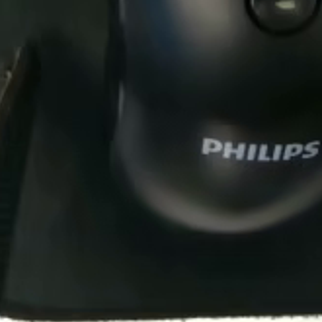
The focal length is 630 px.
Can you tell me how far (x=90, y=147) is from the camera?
0.145m

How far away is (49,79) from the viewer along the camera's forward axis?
0.137 metres

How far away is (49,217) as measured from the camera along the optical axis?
0.506ft

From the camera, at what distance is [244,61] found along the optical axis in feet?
0.320

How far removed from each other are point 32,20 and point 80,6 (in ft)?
0.035

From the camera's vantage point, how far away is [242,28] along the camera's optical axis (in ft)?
0.310

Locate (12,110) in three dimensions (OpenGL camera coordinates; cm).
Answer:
(-2.4, 0.9, -10.5)

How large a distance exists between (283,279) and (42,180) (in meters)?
0.068

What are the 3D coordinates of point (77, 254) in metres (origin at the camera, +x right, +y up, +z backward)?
(-0.020, -0.023, -0.160)

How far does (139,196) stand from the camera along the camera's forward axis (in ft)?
0.401

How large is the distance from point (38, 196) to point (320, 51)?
0.080 meters

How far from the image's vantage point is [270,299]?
17.0 centimetres

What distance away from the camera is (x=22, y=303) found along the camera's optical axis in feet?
0.545

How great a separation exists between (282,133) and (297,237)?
2.46 inches

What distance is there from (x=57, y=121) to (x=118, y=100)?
0.030m

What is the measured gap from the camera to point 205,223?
0.119 m

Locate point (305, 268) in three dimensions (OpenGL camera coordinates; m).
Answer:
(0.037, -0.027, -0.166)

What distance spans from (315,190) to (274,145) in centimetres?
1.5
